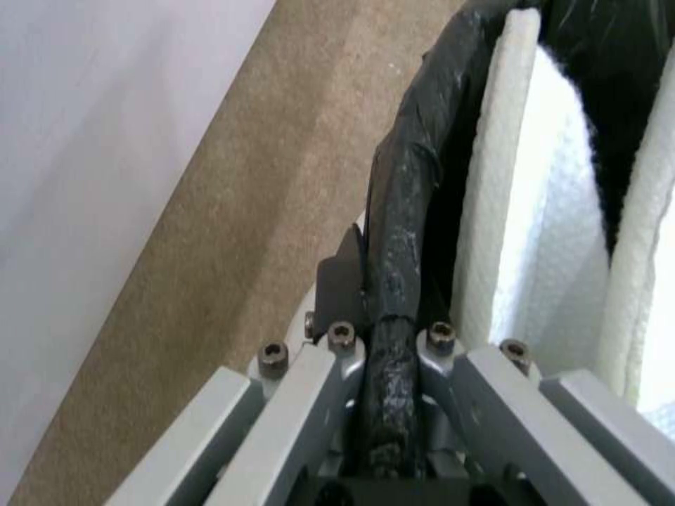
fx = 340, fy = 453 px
| depth to the spot at (x=403, y=135) | 4.6 in. |
| d(the spot at (x=233, y=383), the spot at (x=403, y=135)) | 3.1 in. |
| the spot at (x=423, y=129) depth | 4.6 in. |
